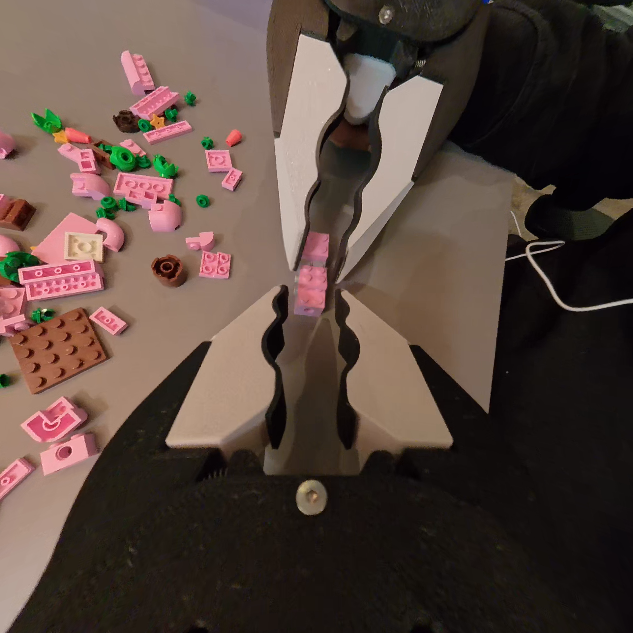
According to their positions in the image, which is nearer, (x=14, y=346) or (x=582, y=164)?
(x=14, y=346)

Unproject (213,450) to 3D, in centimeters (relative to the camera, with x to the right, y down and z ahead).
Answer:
(-2.4, 3.1, 6.2)

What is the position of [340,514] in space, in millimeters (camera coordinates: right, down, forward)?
(4, 36, 48)

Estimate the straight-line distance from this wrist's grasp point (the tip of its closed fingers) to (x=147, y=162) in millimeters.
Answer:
144

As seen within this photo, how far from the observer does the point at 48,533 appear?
4.39 inches

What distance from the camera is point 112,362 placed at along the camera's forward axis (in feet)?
0.45

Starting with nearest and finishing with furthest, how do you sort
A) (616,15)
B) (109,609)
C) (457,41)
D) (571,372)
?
(109,609) → (457,41) → (571,372) → (616,15)

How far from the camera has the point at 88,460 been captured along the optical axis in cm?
12.2

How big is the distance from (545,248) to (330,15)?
0.23 m

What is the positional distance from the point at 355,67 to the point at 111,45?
21.2 centimetres

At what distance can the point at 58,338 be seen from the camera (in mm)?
131

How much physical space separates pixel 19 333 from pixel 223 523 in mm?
156

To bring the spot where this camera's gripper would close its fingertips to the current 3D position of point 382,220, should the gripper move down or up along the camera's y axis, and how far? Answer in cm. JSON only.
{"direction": "up", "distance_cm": 3.6}

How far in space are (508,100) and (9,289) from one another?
34.5 centimetres

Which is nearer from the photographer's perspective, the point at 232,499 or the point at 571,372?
the point at 232,499

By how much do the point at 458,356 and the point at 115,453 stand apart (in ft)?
0.60

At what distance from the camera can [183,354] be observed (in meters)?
0.14

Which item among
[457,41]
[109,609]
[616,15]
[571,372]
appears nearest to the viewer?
[109,609]

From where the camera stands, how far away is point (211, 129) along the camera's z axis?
0.20m

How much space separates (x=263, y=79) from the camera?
0.23 meters

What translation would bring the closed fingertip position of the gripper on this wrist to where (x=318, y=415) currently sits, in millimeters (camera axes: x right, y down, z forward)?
(1, 70, -5)

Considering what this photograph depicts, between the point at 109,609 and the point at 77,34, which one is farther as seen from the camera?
the point at 77,34

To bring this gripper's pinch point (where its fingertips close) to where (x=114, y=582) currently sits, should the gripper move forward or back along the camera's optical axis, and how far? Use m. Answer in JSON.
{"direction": "back", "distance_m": 0.112}

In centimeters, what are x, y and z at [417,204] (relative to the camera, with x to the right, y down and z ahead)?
(8.2, -9.1, 21.6)

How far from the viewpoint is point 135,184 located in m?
0.17

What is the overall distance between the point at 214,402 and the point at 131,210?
0.509 ft

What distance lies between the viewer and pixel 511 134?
22.0 cm
